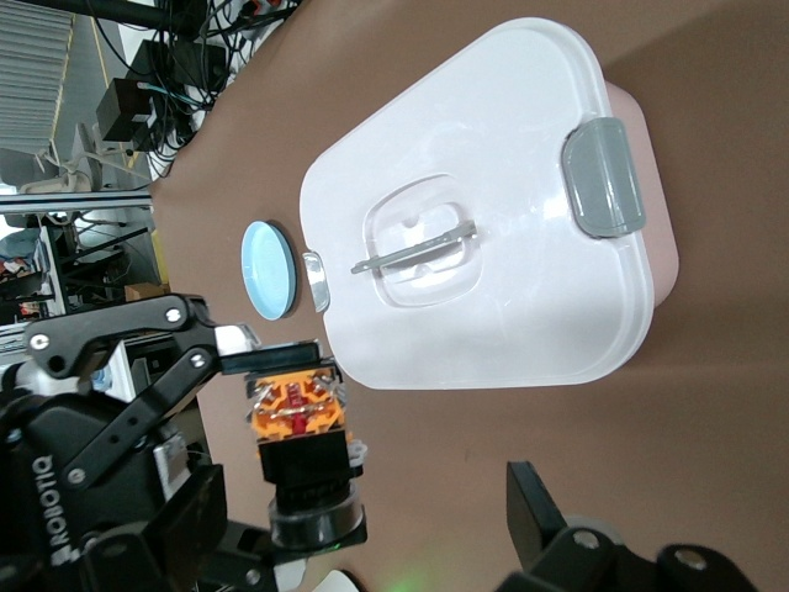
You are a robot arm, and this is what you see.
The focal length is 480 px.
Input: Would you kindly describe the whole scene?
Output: A pink container with a white lid and grey fittings sits on a brown surface, with a small round light blue object beside it. Black robot arm parts are visible along the bottom of the view, one of them with an orange component. Tangled cables and other equipment can be seen in the background at the upper left.
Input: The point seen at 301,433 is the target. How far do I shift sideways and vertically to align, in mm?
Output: 22 to the left and 15 up
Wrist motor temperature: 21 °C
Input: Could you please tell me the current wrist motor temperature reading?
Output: 21 °C
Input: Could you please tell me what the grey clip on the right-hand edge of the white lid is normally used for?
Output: It is normally used to fasten the lid securely onto the container.
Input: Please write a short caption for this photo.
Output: Robot arms beside a lidded storage box
